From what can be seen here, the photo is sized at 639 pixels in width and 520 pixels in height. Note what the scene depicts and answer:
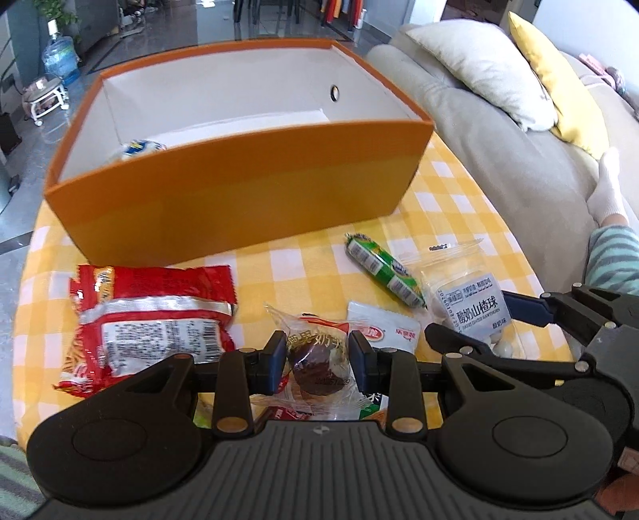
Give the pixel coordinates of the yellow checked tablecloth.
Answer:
(304, 260)

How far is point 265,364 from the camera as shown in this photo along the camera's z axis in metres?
0.10

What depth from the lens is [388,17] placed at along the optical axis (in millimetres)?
1814

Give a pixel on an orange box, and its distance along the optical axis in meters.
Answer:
(240,188), 0.198 meters

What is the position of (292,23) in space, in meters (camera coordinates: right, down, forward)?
(-0.267, -2.239, 2.063)

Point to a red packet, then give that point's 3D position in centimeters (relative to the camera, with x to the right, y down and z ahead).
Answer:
[152,316], at (-10.7, 3.1, 16.6)

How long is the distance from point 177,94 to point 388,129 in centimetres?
26.6

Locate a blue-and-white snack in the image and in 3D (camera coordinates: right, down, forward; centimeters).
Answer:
(138, 147), at (-16.8, -11.0, 22.1)

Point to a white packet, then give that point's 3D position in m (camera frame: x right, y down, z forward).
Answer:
[385, 330], at (0.051, 0.049, 0.227)

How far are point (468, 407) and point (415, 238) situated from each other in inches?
9.67

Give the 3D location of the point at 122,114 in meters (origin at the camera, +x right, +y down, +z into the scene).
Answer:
(-0.246, -0.189, 0.272)

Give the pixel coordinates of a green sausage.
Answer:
(383,274)

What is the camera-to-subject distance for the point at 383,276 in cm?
24.5

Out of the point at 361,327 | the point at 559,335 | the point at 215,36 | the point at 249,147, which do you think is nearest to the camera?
the point at 249,147

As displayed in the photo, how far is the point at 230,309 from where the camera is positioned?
221 millimetres

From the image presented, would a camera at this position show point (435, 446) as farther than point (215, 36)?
No

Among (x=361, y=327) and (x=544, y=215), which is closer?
(x=361, y=327)

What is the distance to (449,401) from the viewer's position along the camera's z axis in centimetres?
7.9

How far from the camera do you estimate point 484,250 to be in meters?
0.30

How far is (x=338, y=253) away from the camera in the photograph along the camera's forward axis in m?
0.27

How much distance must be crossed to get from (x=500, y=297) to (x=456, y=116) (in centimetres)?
53.7

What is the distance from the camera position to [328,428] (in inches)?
2.37

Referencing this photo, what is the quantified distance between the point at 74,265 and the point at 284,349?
0.791ft
